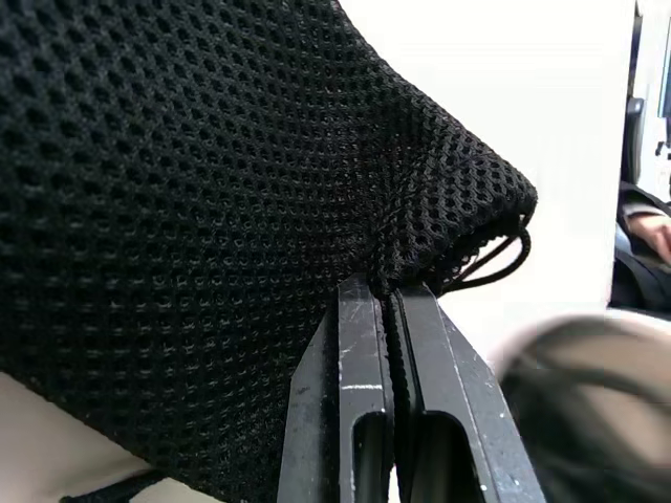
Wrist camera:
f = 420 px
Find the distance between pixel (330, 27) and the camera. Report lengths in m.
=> 0.10
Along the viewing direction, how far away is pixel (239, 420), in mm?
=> 89
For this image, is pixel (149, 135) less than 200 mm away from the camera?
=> yes
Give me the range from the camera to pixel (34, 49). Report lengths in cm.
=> 6
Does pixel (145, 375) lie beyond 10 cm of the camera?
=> no
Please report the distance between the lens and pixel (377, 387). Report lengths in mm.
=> 61
